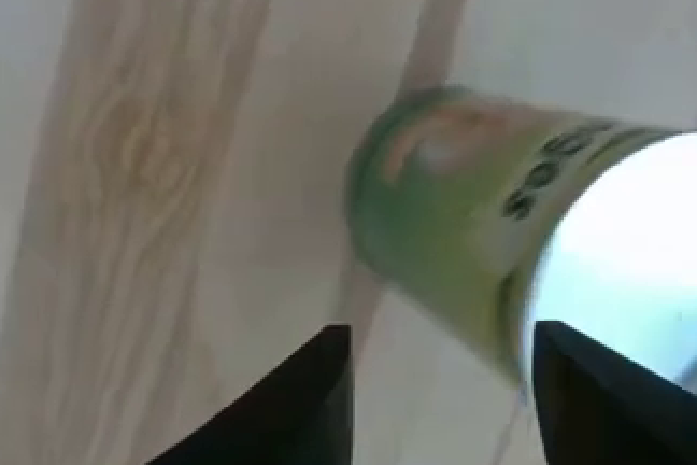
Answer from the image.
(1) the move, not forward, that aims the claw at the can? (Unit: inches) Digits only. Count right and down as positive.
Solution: [1.5, -0.1]
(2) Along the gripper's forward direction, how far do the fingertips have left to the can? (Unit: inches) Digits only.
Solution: 1.1
